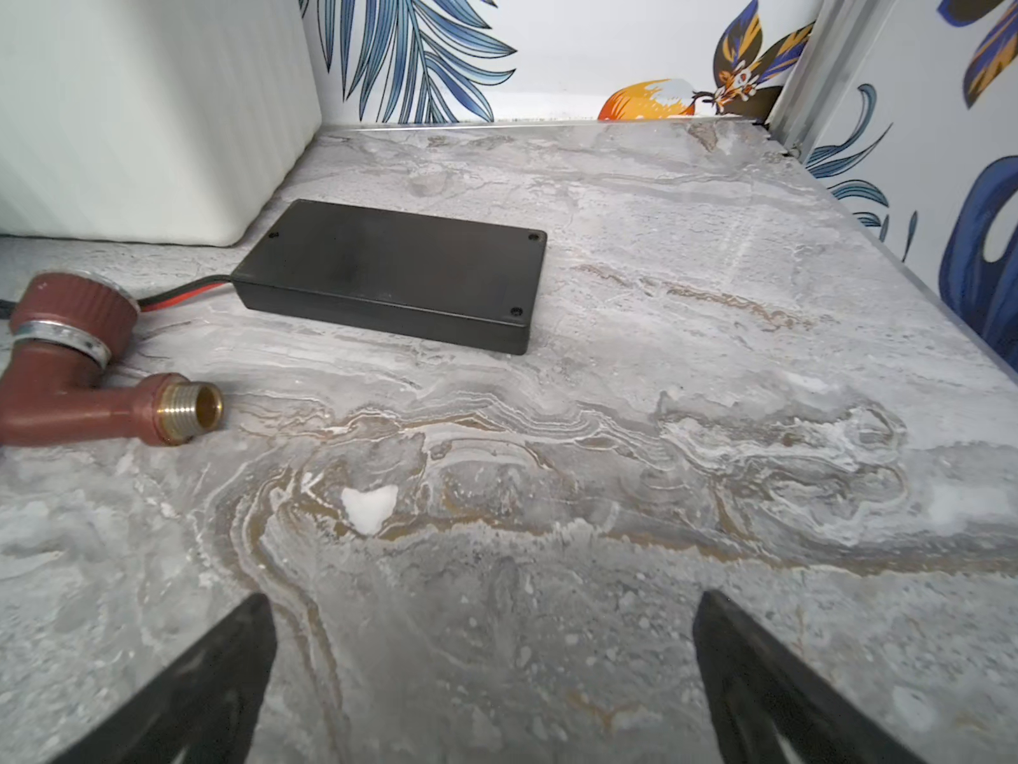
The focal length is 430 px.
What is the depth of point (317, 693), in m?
0.128
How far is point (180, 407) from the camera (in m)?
0.162
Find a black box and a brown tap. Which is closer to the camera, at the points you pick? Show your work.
Black box: pixel (400, 270), depth ≈ 20.6 cm
Brown tap: pixel (49, 389), depth ≈ 16.7 cm
Compare the depths: 16.7 < 20.6
Closer: brown tap
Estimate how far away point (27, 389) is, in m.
0.165
